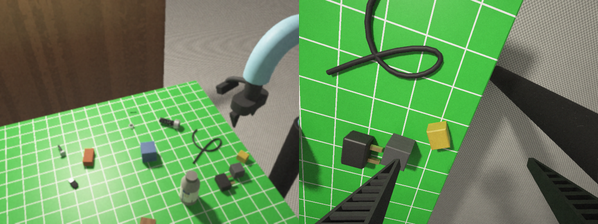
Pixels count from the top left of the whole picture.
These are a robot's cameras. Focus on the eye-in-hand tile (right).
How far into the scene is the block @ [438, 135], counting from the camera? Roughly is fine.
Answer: 8 inches
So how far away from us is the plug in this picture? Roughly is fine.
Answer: 8 inches
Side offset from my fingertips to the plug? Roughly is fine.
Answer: 5 inches to the left
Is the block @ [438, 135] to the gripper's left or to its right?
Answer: Left
